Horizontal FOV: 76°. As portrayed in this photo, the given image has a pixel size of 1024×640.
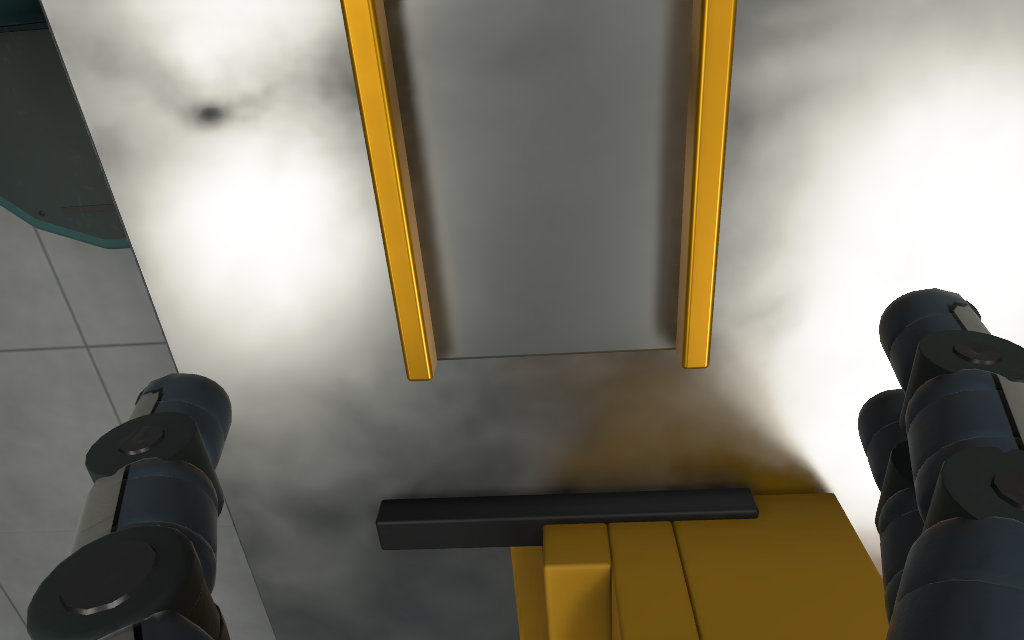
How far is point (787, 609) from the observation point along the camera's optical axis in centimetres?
26.1

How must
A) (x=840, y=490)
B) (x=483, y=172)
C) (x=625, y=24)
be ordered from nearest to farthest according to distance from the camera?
(x=625, y=24)
(x=483, y=172)
(x=840, y=490)

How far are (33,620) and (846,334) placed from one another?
28.0cm

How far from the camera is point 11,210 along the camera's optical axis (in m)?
0.94

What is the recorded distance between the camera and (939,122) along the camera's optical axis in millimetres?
233

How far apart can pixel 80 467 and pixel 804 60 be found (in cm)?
171.5

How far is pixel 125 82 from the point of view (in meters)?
0.24

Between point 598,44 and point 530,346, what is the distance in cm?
10.8

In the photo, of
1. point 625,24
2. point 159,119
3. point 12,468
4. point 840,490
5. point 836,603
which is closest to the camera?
point 625,24

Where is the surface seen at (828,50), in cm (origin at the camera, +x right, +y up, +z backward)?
(10.7, 9.1, -22.3)

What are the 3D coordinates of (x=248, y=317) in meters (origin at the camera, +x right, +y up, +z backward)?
(-0.112, 0.001, -0.280)

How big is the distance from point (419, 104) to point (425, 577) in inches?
9.88

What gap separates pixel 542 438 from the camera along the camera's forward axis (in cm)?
30.5

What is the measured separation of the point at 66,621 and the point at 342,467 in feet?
0.83

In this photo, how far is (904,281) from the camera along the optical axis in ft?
0.86

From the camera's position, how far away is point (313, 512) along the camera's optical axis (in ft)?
1.09

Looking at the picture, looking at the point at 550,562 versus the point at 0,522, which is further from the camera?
the point at 0,522

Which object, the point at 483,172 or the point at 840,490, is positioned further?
the point at 840,490

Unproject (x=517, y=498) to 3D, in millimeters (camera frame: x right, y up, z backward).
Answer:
(3, -87, -320)

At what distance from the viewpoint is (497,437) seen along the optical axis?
1.004ft

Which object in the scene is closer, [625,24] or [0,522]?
[625,24]

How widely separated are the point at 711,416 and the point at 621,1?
18.1cm

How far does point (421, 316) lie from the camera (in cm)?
23.0
